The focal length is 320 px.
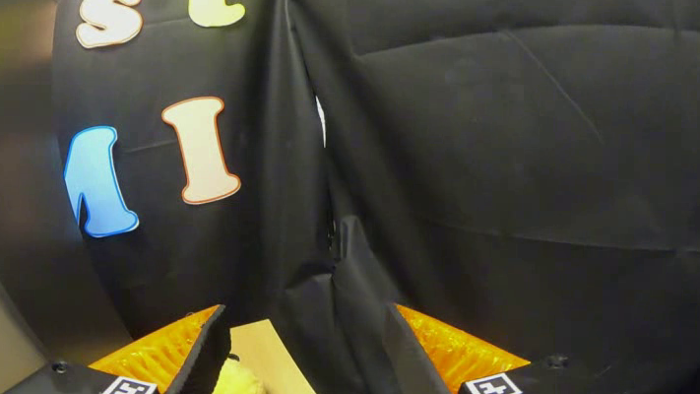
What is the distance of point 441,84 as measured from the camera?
537 millimetres

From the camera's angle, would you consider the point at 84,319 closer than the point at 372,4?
Yes

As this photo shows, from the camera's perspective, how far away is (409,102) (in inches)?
23.56

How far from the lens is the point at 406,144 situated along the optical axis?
633mm

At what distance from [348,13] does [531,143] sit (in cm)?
53.0

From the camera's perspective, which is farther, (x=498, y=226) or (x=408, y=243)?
(x=408, y=243)

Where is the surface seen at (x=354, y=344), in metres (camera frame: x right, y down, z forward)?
(0.028, 0.502, 0.857)

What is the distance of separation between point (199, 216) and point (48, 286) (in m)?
0.479

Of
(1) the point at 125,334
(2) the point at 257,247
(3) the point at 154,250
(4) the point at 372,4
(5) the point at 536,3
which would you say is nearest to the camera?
(5) the point at 536,3

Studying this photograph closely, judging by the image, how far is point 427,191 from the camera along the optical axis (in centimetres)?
62.5

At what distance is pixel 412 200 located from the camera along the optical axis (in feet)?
2.173

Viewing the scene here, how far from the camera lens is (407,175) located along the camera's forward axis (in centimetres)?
65.7

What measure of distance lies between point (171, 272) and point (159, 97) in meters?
0.534

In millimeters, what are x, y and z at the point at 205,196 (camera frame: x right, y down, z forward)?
(-377, 2, 764)

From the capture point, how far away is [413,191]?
65.4 centimetres

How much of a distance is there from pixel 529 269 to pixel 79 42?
46.01 inches

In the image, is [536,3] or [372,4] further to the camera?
[372,4]

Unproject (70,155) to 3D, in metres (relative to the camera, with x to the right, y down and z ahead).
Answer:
(-0.658, -0.103, 0.524)

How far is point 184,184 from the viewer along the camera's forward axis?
730mm

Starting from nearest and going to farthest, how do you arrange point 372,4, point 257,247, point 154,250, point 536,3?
point 536,3
point 372,4
point 154,250
point 257,247

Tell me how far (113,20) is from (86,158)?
0.442 meters

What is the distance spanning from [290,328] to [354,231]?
433 millimetres

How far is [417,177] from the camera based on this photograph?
636mm
